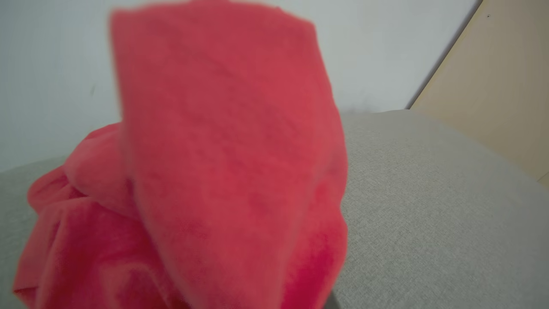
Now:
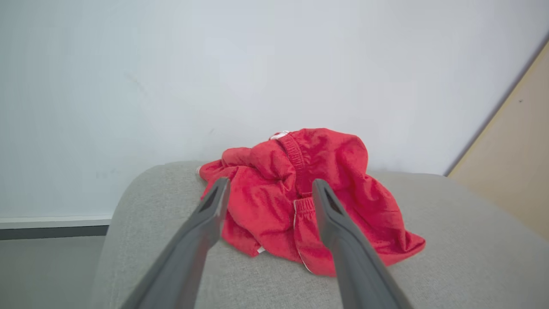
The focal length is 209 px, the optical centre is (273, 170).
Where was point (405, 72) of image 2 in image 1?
out of view
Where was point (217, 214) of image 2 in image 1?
moved
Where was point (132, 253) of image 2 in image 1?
out of view
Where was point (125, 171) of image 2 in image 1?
out of view
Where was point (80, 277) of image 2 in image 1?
out of view
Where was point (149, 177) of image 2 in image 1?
out of view
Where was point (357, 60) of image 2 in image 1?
out of view
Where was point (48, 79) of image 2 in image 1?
out of view
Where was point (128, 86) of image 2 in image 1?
out of view
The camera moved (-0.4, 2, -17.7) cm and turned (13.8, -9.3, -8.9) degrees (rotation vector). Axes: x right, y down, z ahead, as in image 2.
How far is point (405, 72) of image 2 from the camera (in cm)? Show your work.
In image 1: out of view, so can't triangulate
Estimated depth ≈ 60.2 cm
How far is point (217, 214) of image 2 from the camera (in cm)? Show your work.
In image 1: it moved, so can't triangulate
Estimated depth ≈ 8.5 cm
